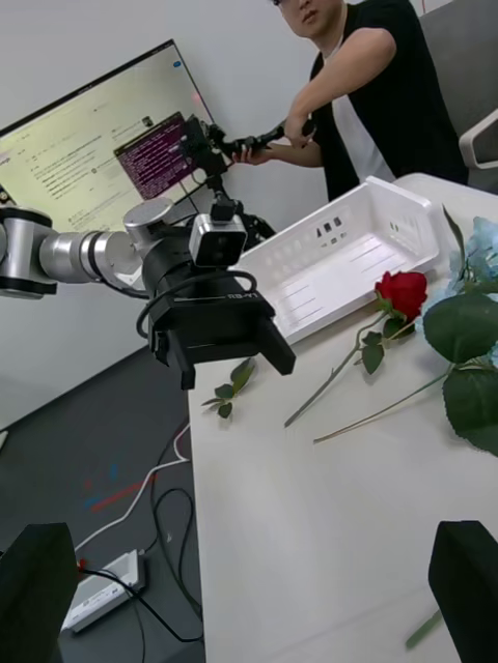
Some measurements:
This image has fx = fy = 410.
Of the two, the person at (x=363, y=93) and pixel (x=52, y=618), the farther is the person at (x=363, y=93).
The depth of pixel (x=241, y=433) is 0.66 m.
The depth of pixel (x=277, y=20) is 2.03 m.
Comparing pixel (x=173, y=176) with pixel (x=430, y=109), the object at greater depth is pixel (x=173, y=176).
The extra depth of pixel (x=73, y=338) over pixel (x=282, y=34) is 0.63 m.
